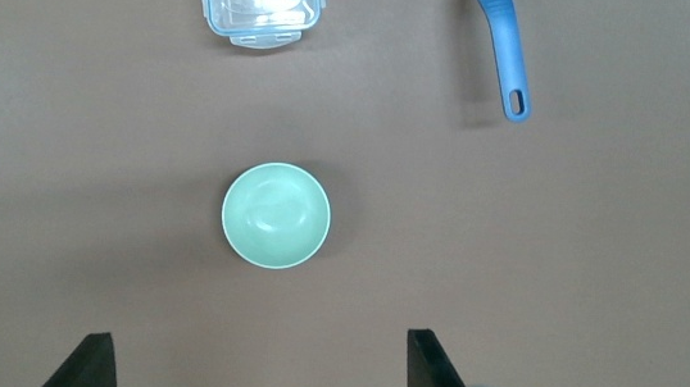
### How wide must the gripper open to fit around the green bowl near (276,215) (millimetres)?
138 mm, roughly.

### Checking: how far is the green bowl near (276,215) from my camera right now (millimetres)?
It's 657 mm away.

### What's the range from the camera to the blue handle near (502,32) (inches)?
21.5 in, roughly.

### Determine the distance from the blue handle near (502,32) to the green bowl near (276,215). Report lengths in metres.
0.351 m

